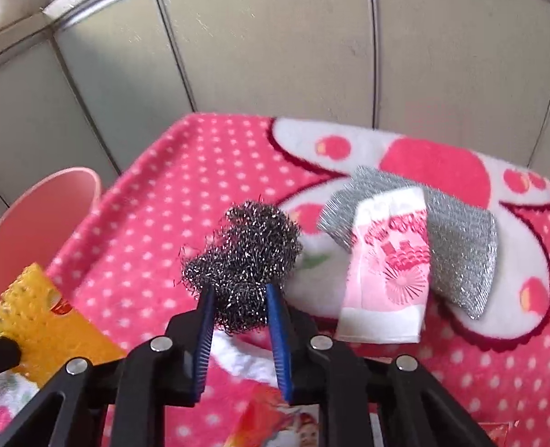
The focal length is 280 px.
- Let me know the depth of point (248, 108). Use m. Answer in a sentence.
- Along the camera's viewing axis, point (248, 108) is 0.545 metres out.
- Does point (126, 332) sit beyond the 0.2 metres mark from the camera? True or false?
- False
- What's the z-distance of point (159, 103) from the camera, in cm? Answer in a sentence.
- Point (159, 103) has a depth from the camera of 58.2 centimetres.
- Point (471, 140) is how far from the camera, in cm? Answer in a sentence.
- In camera coordinates, point (471, 140) has a depth of 44.4 centimetres.
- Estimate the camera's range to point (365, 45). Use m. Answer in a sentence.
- Point (365, 45) appears at a camera distance of 0.387 metres.
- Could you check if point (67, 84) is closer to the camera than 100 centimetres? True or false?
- True
